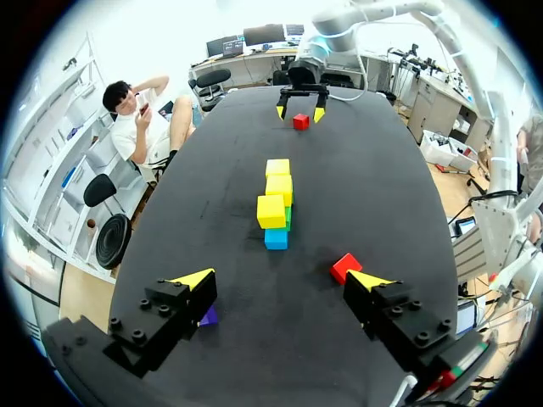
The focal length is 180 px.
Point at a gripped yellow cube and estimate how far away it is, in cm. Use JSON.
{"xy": [276, 167], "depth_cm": 23.6}
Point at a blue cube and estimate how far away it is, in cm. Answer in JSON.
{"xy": [276, 237], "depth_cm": 24.4}
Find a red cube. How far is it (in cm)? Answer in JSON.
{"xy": [348, 262], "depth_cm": 21.7}
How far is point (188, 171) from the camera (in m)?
0.39
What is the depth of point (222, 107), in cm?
57.5
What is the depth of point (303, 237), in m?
0.28
